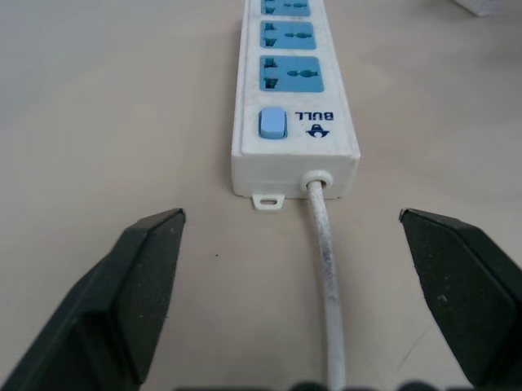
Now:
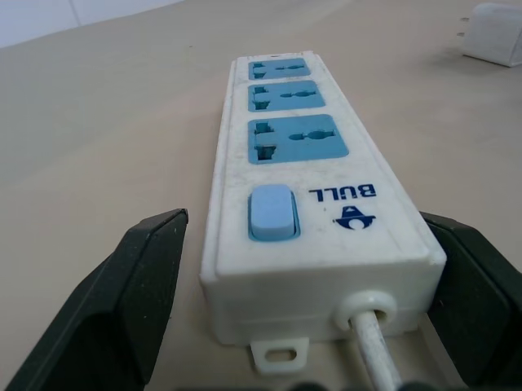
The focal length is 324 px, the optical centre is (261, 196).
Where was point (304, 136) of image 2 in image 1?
[297, 73]
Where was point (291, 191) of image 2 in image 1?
[285, 112]
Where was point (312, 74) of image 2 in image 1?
[312, 15]
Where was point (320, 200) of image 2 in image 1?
[301, 119]
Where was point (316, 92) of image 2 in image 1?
[311, 35]
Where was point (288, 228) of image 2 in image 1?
[280, 133]
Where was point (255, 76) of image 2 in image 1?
[266, 10]
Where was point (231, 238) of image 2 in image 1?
[249, 135]
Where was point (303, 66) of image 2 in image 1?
[306, 5]
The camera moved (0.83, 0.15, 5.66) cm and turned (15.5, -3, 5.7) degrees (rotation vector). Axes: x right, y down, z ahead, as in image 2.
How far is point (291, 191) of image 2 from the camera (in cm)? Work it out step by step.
Match in image 1: (285, 112)
Lens distortion: small
With the camera's turn undone = (285, 112) rotated by (-15.5, 3, -5.7) degrees = (297, 198)
Shift in y = 198 − 191 = 7 px, too small to triangulate
Depth by eye ≈ 8.5 cm
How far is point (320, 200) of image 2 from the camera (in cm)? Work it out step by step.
Match in image 1: (301, 119)
Lens distortion: small
With the camera's turn undone = (301, 119) rotated by (-15.5, 3, -5.7) degrees = (314, 203)
Shift in x = 314 − 320 = -6 px, too small to triangulate
Depth by eye ≈ 8.1 cm
